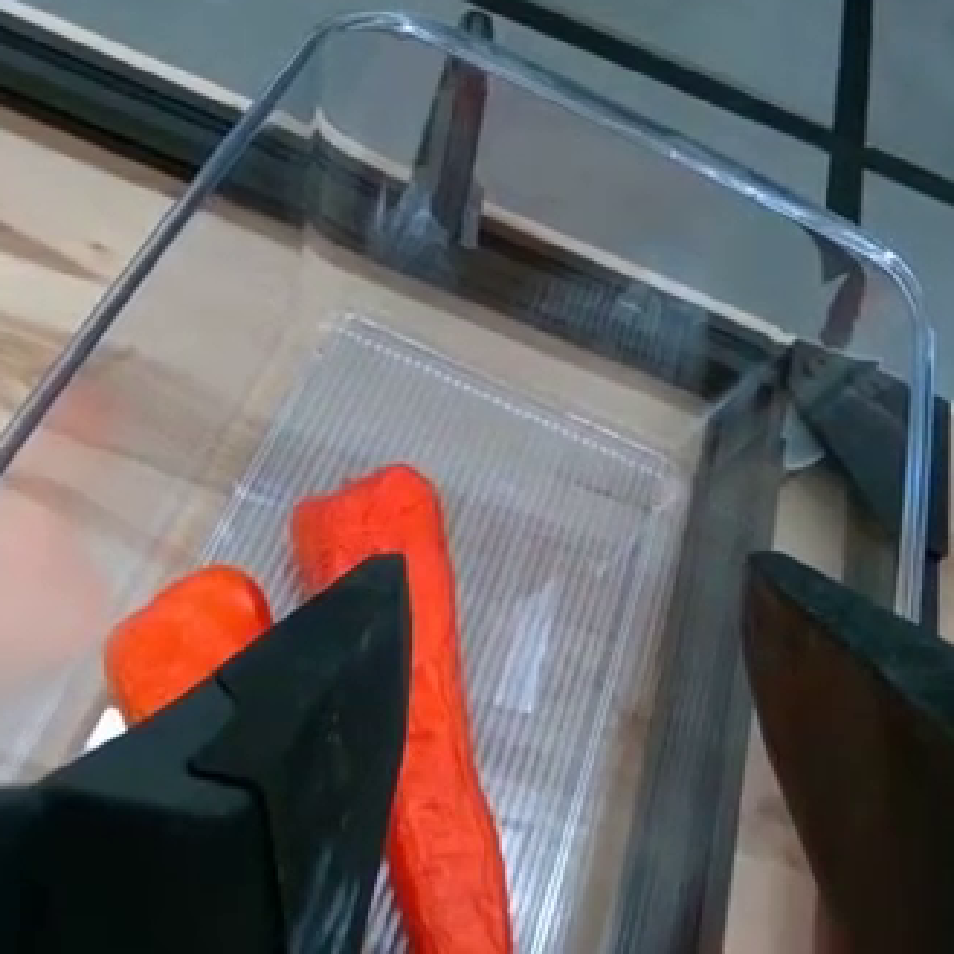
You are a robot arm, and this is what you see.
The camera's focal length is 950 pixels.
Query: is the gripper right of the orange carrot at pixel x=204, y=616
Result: Yes.
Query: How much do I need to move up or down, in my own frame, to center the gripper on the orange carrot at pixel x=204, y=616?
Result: 4.9 cm down.
